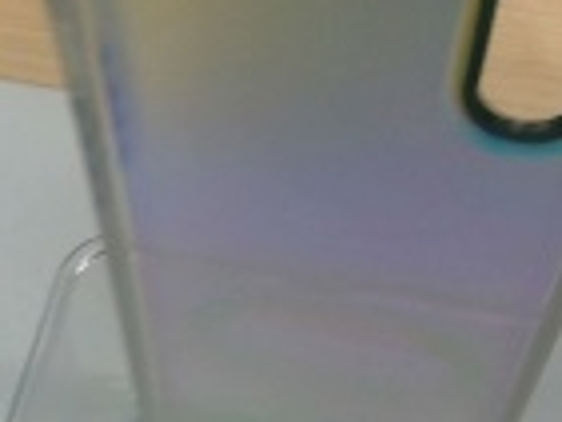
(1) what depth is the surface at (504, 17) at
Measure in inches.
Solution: 12.1 in
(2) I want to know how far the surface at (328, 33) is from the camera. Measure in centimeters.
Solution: 11.0 cm
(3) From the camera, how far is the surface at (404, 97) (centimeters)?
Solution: 11.6 cm
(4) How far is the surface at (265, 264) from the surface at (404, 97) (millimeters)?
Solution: 42 mm
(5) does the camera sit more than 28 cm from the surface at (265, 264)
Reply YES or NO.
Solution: NO
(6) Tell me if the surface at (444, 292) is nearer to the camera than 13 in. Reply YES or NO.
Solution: YES
